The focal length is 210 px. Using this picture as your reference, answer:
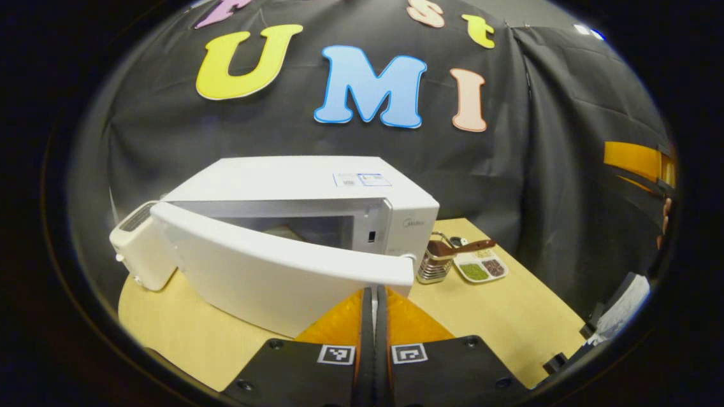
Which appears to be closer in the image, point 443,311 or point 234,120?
point 443,311

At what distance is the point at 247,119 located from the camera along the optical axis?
48.8 centimetres

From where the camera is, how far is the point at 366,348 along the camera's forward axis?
0.227 feet

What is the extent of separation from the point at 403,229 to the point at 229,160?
17.92 inches

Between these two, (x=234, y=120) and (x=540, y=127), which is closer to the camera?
(x=234, y=120)

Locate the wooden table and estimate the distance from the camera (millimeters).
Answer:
(508, 328), 284 millimeters

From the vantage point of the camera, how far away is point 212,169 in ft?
1.168

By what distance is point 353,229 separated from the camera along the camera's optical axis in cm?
31.0

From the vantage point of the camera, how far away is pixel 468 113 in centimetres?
64.8

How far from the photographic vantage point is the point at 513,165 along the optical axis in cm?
72.1

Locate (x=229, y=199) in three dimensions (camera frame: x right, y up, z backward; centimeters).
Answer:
(-17.5, 0.4, -22.7)

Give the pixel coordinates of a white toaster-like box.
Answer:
(138,244)

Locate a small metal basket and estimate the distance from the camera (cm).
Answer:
[435,263], 42.3 cm

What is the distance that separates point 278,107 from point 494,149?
84.4 centimetres

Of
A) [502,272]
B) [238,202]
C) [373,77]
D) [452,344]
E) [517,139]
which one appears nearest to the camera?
[452,344]

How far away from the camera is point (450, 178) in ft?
2.374

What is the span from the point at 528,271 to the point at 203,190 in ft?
2.797

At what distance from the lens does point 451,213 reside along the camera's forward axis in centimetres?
78.0

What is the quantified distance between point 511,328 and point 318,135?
0.801 meters

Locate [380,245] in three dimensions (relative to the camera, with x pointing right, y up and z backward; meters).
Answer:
(0.029, -0.074, -0.309)

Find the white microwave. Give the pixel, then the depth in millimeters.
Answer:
(297,177), 332 millimeters
